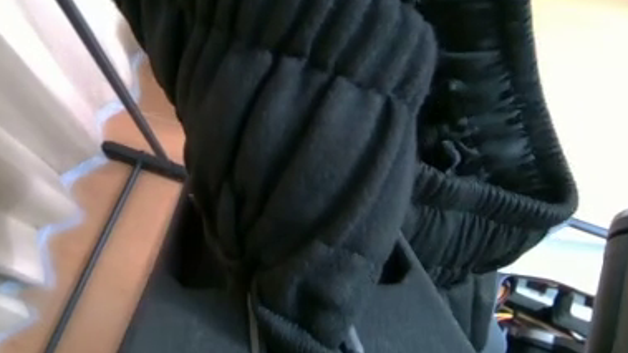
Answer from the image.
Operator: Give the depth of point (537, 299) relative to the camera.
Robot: 1.05 metres.
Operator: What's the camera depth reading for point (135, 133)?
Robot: 1.43 metres.
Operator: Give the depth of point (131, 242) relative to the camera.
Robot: 1.31 metres.
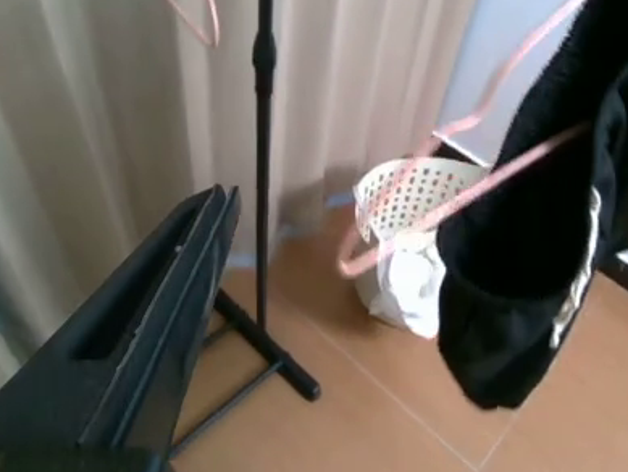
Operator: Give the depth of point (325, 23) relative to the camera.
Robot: 1.15 metres.
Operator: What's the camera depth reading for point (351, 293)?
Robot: 1.49 metres.
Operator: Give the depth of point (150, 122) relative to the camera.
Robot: 1.03 metres.
